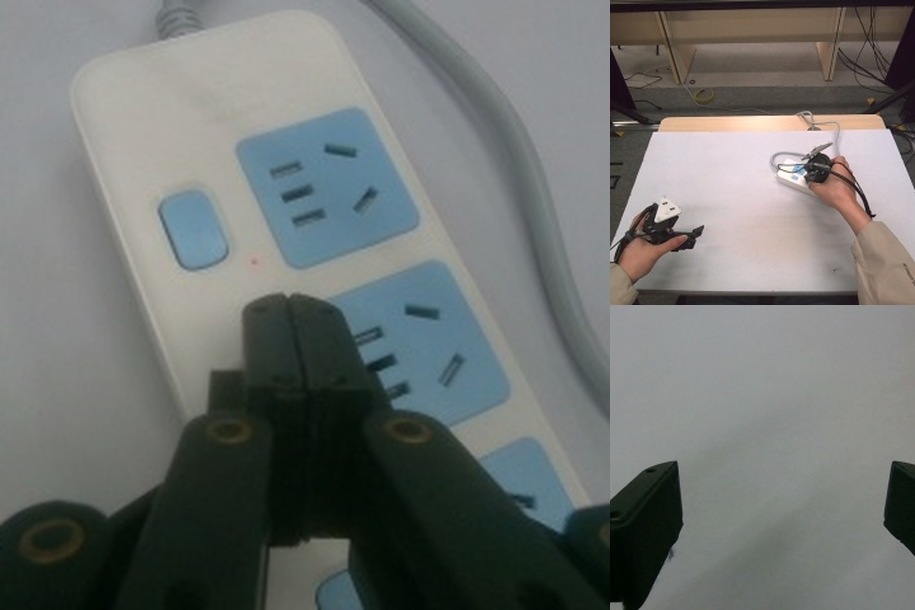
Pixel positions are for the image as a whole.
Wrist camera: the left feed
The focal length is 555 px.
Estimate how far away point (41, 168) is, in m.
0.152
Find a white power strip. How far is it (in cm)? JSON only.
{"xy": [209, 141], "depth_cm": 12.7}
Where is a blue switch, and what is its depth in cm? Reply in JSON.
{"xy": [192, 229], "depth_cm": 12.0}
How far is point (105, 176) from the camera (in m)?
0.122
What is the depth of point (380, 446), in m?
0.068
